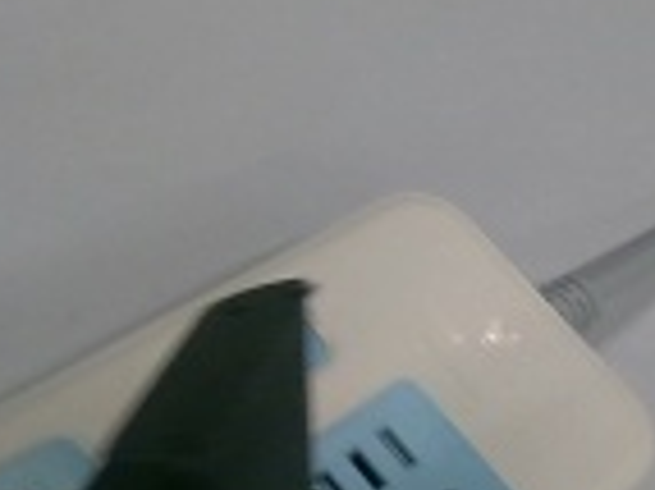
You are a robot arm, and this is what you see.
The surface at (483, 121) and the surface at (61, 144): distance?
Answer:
About 9.8 cm
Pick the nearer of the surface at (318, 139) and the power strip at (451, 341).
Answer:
The power strip at (451, 341)
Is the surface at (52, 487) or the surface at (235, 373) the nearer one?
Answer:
The surface at (235, 373)
